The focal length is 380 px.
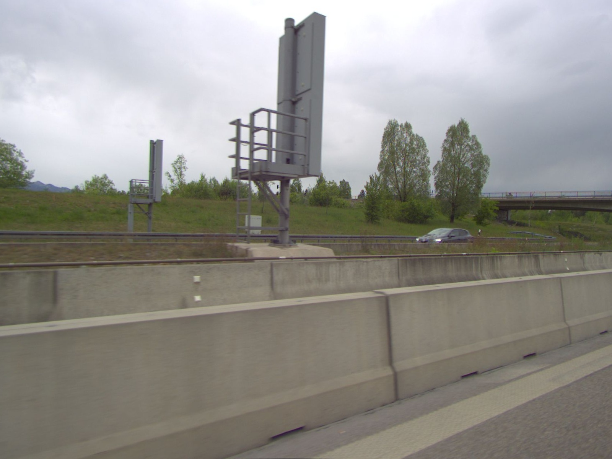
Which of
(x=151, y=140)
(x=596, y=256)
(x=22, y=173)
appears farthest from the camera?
(x=22, y=173)

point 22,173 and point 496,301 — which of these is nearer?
point 496,301

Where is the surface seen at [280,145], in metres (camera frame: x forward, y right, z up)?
(8.69, -0.59, 1.85)

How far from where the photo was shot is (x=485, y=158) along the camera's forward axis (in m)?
54.2

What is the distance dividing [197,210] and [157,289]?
2677cm

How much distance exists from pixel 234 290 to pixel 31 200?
81.2ft

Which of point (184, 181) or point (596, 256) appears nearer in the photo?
point (596, 256)

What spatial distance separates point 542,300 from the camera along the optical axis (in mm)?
5074

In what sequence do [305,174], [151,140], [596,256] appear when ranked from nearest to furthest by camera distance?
1. [305,174]
2. [596,256]
3. [151,140]

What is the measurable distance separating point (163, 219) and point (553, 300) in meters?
25.9

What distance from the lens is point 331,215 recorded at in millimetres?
42856

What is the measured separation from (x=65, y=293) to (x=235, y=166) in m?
4.08

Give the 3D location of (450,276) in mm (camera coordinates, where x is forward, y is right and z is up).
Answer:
(10255, 3854, -1218)

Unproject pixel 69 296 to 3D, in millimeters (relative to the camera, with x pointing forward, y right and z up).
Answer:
(5165, -3339, -907)

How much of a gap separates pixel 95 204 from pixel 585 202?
278 feet

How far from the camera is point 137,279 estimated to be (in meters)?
5.73

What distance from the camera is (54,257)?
596 cm

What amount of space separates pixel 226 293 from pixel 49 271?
264 cm

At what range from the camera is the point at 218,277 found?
6486 mm

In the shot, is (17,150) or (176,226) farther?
(17,150)

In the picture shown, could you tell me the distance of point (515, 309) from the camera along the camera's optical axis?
470 centimetres

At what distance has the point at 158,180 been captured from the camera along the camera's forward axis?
787 inches

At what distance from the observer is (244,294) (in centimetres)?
673
